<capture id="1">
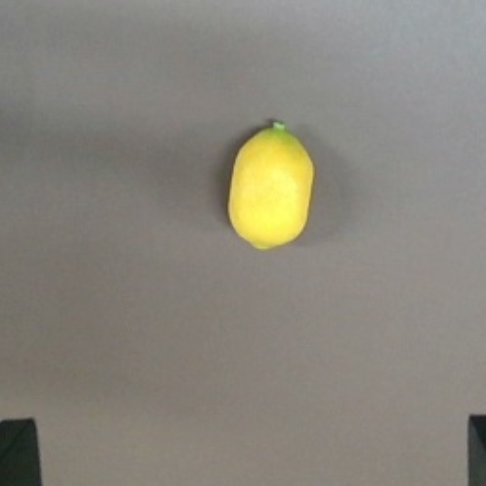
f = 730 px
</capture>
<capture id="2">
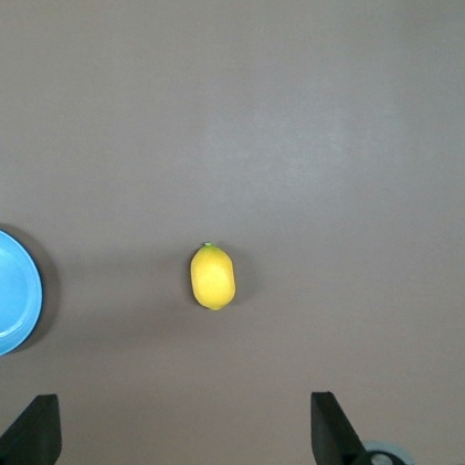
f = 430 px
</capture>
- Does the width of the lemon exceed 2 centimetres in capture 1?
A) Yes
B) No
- A
